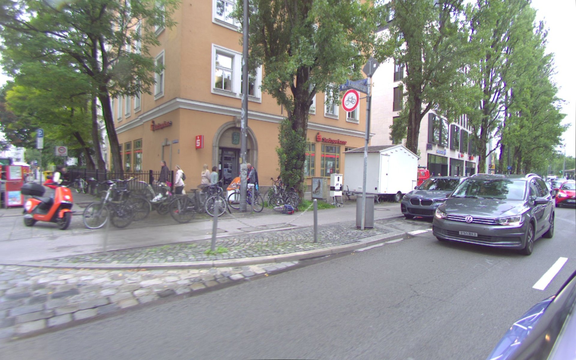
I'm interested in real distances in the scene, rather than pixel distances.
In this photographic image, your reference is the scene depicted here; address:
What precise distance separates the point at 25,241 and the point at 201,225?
3.52m

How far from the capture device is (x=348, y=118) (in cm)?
2422

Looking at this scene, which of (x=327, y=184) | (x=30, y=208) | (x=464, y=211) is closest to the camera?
(x=464, y=211)

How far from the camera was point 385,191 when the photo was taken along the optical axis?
1558 cm

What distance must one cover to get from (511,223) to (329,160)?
1847 cm

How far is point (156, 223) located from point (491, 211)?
656 cm

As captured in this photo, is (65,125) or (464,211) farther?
(65,125)

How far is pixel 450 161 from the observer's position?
39.6m

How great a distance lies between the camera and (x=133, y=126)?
22850mm

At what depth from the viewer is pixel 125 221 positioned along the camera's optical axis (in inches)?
205

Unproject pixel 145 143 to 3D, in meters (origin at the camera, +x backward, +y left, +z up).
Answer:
(-20.09, 9.38, 2.16)

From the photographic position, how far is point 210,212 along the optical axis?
9981 mm

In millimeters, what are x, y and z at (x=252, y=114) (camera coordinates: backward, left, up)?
(-18143, 1923, 3631)

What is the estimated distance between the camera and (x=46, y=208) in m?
7.47

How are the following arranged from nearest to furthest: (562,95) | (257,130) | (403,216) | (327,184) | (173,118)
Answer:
(403,216)
(327,184)
(173,118)
(257,130)
(562,95)

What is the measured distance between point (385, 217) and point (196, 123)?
35.0 feet

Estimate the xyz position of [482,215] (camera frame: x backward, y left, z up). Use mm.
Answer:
(-6078, -4052, -763)

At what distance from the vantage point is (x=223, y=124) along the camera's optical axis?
667 inches

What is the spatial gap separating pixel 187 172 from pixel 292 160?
21.2 ft

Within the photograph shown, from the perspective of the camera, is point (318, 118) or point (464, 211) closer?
point (464, 211)

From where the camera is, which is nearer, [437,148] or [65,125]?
[65,125]

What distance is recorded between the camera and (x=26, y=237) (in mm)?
6244

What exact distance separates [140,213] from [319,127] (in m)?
18.1
